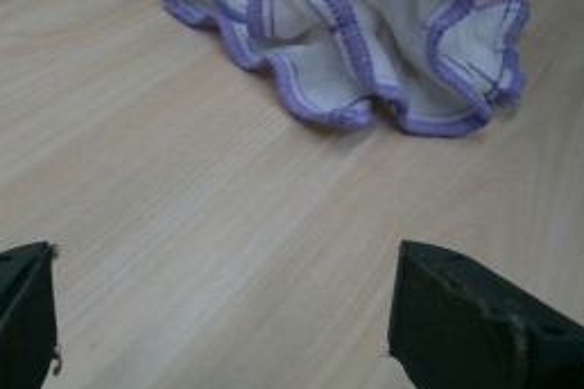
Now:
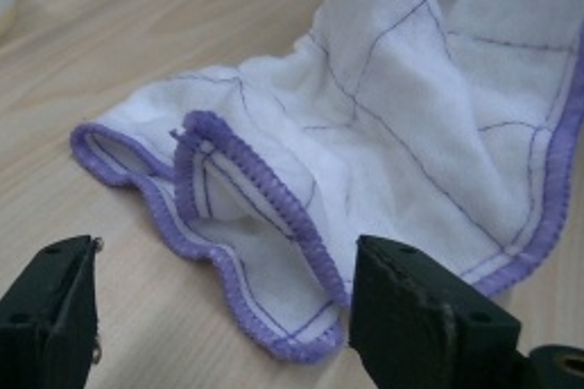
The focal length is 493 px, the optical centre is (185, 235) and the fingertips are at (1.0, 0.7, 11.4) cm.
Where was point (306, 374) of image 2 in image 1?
[344, 143]
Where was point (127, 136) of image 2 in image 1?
out of view
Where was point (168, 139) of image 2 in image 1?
out of view
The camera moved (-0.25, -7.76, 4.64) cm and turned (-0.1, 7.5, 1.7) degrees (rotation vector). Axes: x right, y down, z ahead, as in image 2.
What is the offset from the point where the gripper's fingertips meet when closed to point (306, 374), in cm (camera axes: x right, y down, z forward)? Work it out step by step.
In image 1: (344, 143)
Lens distortion: small
Without the rotation = (344, 143) rotated by (0.1, -7.5, -1.7) degrees = (273, 141)
Parallax in y = 141 - 374 = -233 px
Pixels from centre = 141 - 235 = -94 px
Depth = (focal length * move down - pixels from centre * move ahead) / parallax = (493 * (-7.76) - (-94) * 4.64) / (-233) = (-3825.68 - (-436.16)) / (-233) = -3389.52 / (-233) = 14.5 cm
Right of the camera = (x - centre x) * depth / focal length = (306 - 185) * 14.5 / 493 = 3.6 cm
Down from the camera = (y - centre y) * depth / focal length = (374 - 235) * 14.5 / 493 = 4.1 cm
Offset = (right, down, depth) - fingertips = (3.6, 4.1, 14.5) - (1.0, 0.7, 11.4) = (2.6, 3.4, 3.1) cm
Would the fingertips close on that exact spot? no
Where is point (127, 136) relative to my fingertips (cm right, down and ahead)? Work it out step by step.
In image 1: out of view, so can't triangulate
Depth by eye: about 17.2 cm
Right of the camera = (x - centre x) * depth / focal length = (127 - 185) * 17.2 / 493 = -2.0 cm
Down from the camera = (y - centre y) * depth / focal length = (136 - 235) * 17.2 / 493 = -3.5 cm
Offset = (right, down, depth) - fingertips = (-2.0, -3.5, 17.2) - (1.0, 0.7, 11.4) = (-3.0, -4.2, 5.8) cm
Would the fingertips close on that exact spot? no
